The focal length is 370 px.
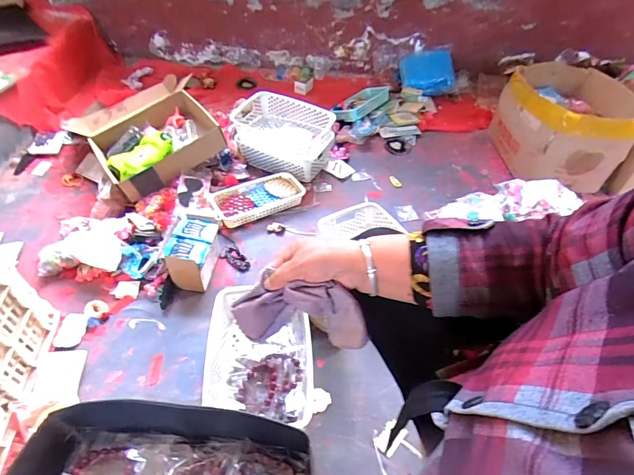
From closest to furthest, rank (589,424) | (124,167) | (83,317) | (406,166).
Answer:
(589,424), (83,317), (124,167), (406,166)

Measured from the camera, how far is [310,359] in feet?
2.475

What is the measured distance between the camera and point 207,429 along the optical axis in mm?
606

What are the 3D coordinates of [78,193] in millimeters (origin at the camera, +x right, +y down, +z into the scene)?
(-744, -139, 1160)

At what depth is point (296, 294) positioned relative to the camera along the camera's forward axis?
0.413 m

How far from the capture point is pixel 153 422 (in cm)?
60.5

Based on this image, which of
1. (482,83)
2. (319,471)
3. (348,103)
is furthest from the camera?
(482,83)

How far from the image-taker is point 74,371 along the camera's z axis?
0.751m

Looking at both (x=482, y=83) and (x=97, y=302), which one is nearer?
(x=97, y=302)

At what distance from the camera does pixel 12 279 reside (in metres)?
0.717

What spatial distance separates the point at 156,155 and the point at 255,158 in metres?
0.304

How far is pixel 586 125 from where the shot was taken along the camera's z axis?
3.661 feet

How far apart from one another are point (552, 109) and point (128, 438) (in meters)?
1.401

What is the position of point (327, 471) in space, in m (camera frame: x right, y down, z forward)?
(0.018, 0.428, 0.680)

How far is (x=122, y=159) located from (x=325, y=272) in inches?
36.91

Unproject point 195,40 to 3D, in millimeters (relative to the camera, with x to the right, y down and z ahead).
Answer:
(-620, -1006, 1895)

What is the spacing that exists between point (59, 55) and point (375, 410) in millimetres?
1659

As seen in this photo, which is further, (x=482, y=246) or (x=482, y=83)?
(x=482, y=83)

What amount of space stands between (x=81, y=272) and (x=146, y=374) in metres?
0.340

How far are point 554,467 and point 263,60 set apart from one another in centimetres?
192.5

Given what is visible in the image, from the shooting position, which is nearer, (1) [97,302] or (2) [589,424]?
(2) [589,424]

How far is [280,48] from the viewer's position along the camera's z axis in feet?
5.671

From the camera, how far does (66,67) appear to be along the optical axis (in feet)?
4.754
